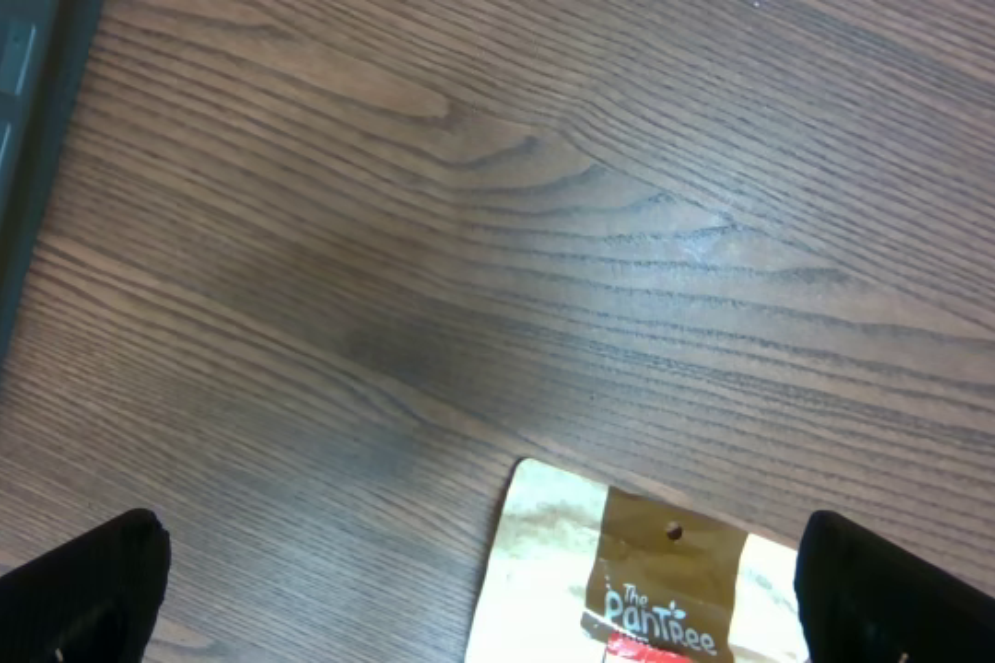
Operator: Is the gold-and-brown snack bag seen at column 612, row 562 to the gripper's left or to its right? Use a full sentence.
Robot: Compared with the jaws, the gold-and-brown snack bag is off to the right.
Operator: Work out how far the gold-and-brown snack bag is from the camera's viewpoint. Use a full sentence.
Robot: As far as I can tell, the gold-and-brown snack bag is 0.265 m from the camera.
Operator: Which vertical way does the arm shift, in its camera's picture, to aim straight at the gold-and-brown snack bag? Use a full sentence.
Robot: As shown by the wrist cam, the gripper reaches the gold-and-brown snack bag in aim by moving down.
